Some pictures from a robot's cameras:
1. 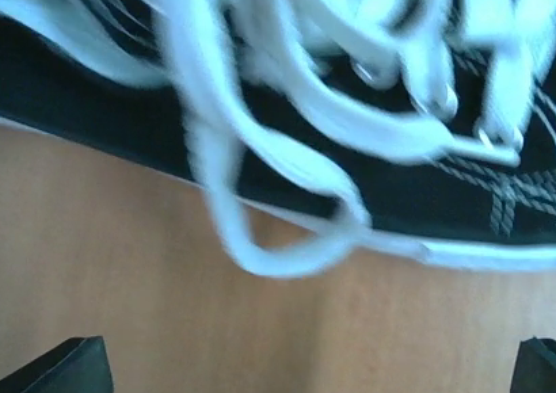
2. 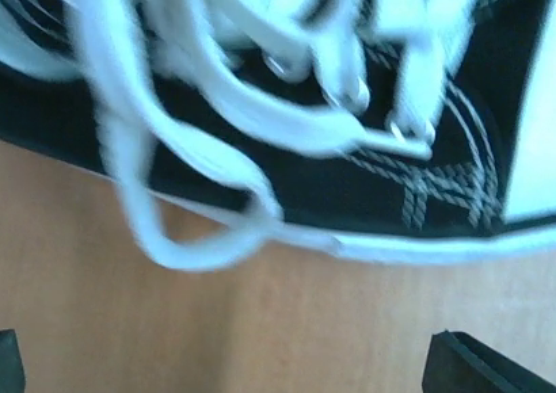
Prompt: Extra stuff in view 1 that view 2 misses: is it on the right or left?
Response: left

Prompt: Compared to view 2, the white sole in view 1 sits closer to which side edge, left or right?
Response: right

